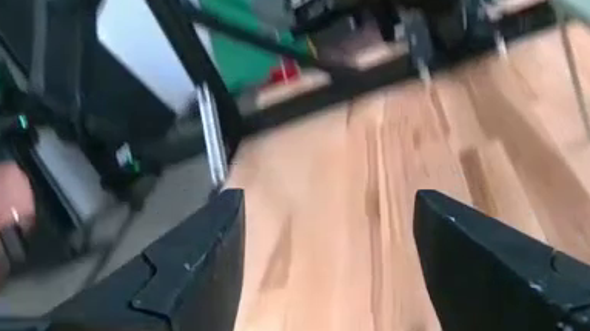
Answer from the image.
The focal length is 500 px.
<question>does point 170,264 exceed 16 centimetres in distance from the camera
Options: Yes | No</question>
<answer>No</answer>
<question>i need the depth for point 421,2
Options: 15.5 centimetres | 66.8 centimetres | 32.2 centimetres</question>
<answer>66.8 centimetres</answer>
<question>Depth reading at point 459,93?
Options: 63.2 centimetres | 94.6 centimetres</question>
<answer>63.2 centimetres</answer>
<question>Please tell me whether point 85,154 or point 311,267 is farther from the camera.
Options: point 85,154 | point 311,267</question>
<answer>point 85,154</answer>
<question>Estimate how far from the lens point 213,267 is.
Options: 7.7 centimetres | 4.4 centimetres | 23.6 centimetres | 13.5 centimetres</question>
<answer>7.7 centimetres</answer>
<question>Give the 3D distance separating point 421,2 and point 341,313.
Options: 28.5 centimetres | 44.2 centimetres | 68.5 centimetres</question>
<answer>44.2 centimetres</answer>
